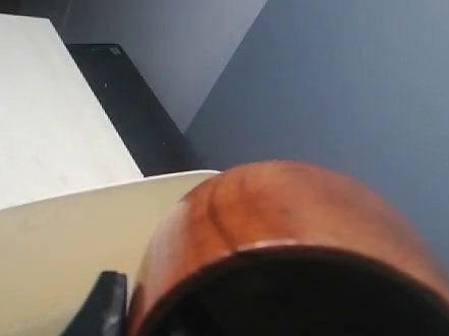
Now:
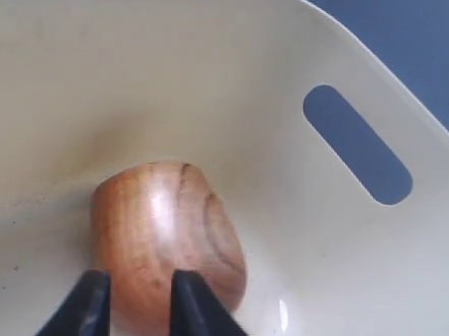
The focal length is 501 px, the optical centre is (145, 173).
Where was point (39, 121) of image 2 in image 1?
[42, 274]
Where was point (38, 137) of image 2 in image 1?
[40, 285]
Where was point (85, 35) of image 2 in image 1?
[81, 218]
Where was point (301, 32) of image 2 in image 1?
hidden
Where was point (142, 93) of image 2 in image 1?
[121, 245]
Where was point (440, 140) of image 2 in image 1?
hidden
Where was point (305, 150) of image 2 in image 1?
hidden
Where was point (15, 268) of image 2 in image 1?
out of view
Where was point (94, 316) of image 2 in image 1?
on the gripper
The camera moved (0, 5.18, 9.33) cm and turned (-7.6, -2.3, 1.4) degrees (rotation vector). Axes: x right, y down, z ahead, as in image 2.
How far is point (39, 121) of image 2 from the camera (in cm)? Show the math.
Match in image 1: (42, 274)
Lens distortion: small
Corrected for the turn = (42, 274) rotated by (7.6, 2.3, -1.4) degrees = (66, 208)
Parallax in y = 208 − 121 = 87 px
Pixels from centre = 208 − 173 = 35 px
Depth = (focal length × move down − pixels from centre × move ahead) / parallax = (501 × 5.18 − 35 × 9.33) / 87 = (2595.18 − 326.55) / 87 = 2268.63 / 87 = 26.1 cm
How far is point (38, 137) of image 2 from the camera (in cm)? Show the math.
Match in image 1: (40, 285)
Lens distortion: small
Corrected for the turn = (40, 285) rotated by (7.6, 2.3, -1.4) degrees = (65, 218)
Parallax in y = 218 − 137 = 81 px
Pixels from centre = 218 − 173 = 45 px
Depth = (focal length × move down − pixels from centre × move ahead) / parallax = (501 × 5.18 − 45 × 9.33) / 81 = (2595.18 − 419.85) / 81 = 2175.33 / 81 = 26.9 cm
